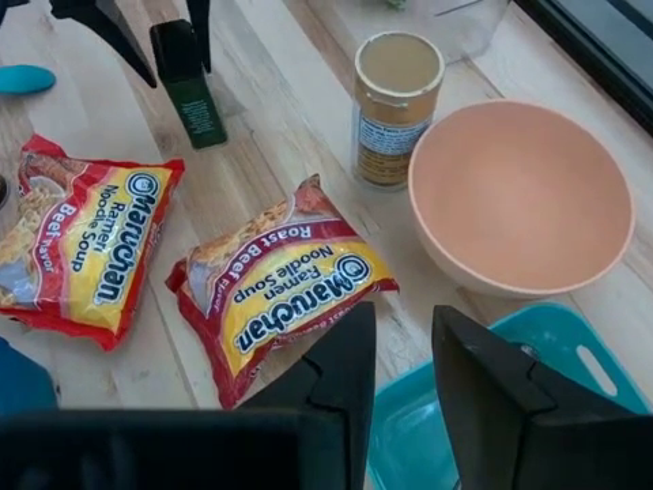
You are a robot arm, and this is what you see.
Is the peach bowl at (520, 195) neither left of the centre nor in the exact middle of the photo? Yes.
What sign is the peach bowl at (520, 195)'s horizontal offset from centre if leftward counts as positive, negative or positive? Negative.
